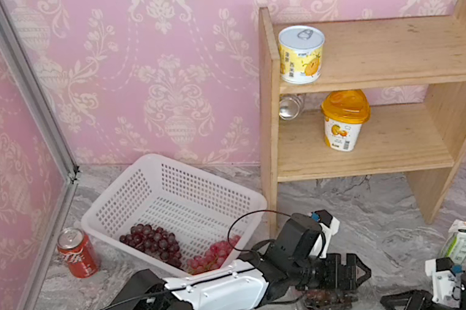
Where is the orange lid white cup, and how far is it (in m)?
(344, 112), 0.895 m
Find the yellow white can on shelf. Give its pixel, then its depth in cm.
(300, 58), 72.2 cm
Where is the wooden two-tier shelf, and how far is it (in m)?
(400, 98), 1.095 m
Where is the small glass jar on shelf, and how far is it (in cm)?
(290, 105), 96.4 cm
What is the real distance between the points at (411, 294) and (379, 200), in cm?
38.9
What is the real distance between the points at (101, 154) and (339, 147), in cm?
67.0
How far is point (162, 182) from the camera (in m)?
1.143
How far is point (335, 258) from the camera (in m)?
0.803
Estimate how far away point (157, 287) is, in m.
0.547
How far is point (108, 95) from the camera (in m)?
1.089
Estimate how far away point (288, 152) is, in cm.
96.7
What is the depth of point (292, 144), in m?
0.985
